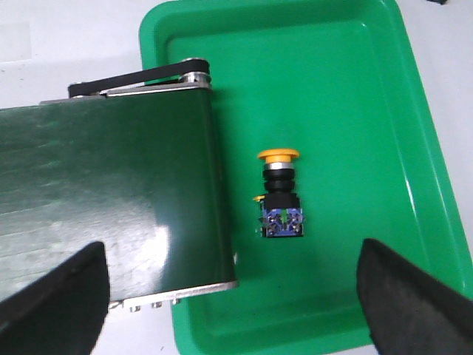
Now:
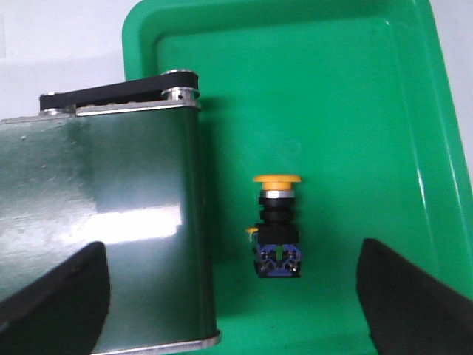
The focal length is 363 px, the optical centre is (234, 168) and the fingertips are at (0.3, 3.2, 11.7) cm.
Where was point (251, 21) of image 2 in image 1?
[250, 24]
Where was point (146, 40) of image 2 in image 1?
[160, 40]
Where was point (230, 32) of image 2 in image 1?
[231, 35]
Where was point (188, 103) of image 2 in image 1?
[202, 85]
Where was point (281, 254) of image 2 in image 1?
[285, 217]
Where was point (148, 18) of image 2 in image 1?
[162, 21]
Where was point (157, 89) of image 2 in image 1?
[174, 74]
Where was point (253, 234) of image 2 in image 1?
[260, 202]
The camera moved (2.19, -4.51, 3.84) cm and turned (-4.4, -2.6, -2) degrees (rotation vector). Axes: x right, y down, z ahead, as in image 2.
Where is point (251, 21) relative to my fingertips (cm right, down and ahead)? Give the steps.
In image 1: (250, 24)
Lens distortion: small
With the camera's turn undone = (250, 24) rotated by (4.4, 2.6, 2) degrees = (273, -9)
Shift in y = -9 − 21 = -30 px
Pixels from centre = -9 − 168 = -177 px
Depth = (focal length × move down − pixels from centre × move ahead) / shift = (363 × (-4.51) − (-177) × 3.84) / (-30) = (-1637.13 − (-679.68)) / (-30) = -957.45 / (-30) = 31.9 cm
Right of the camera = (x − centre x) × depth / focal length = (251 − 234) × 31.9 / 363 = 1.5 cm
Down from the camera = (y − centre y) × depth / focal length = (21 − 168) × 31.9 / 363 = -12.9 cm
From the fingertips = (right, down, depth) − fingertips = (1.5, -12.9, 31.9) − (0.3, 3.2, 11.7) = (1.2, -16.1, 20.2) cm
Between the fingers? no
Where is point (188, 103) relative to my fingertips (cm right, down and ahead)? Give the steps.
In image 1: (202, 85)
Lens distortion: small
With the camera's turn undone = (202, 85) rotated by (4.4, 2.6, 2) degrees = (222, 55)
Shift in y = 55 − 103 = -48 px
Pixels from centre = 55 − 168 = -113 px
Depth = (focal length × move down − pixels from centre × move ahead) / shift = (363 × (-4.51) − (-113) × 3.84) / (-48) = (-1637.13 − (-433.92)) / (-48) = -1203.21 / (-48) = 25.1 cm
Right of the camera = (x − centre x) × depth / focal length = (188 − 234) × 25.1 / 363 = -3.2 cm
Down from the camera = (y − centre y) × depth / focal length = (103 − 168) × 25.1 / 363 = -4.5 cm
From the fingertips = (right, down, depth) − fingertips = (-3.2, -4.5, 25.1) − (0.3, 3.2, 11.7) = (-3.5, -7.7, 13.4) cm
Between the fingers? no
